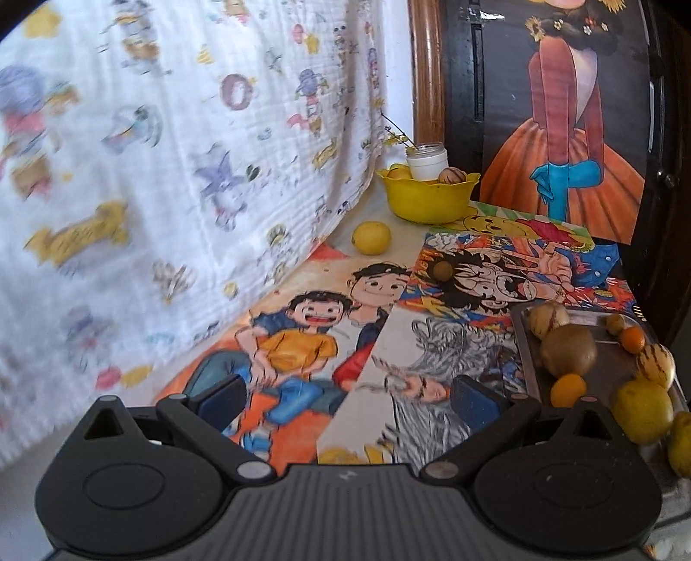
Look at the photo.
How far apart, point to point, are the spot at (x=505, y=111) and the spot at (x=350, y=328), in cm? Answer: 84.3 centimeters
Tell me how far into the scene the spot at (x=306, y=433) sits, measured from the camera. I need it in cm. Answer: 22.3 centimeters
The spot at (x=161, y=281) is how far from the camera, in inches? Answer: 8.0 inches
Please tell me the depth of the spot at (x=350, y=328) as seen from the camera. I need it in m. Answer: 0.346 meters
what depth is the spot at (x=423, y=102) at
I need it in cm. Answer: 63.7 centimeters
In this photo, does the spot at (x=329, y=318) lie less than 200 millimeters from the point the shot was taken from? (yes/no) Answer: no
